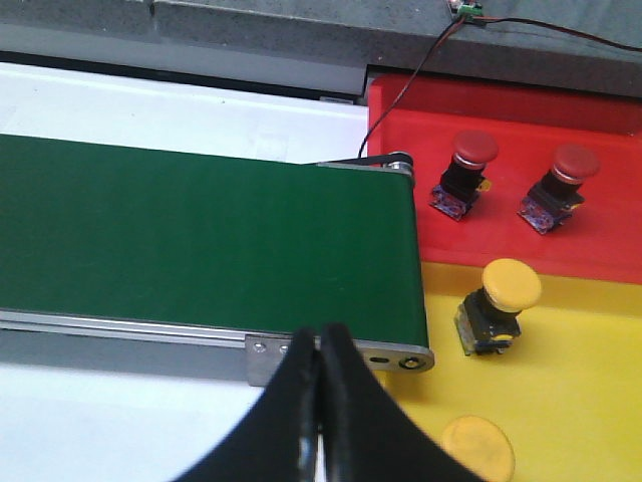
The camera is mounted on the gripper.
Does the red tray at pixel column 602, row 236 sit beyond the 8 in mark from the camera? Yes
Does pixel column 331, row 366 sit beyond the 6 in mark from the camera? No
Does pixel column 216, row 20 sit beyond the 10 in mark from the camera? Yes
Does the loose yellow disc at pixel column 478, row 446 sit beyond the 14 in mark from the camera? No
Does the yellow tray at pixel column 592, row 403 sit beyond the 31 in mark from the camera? No
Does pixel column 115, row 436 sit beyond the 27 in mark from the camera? No
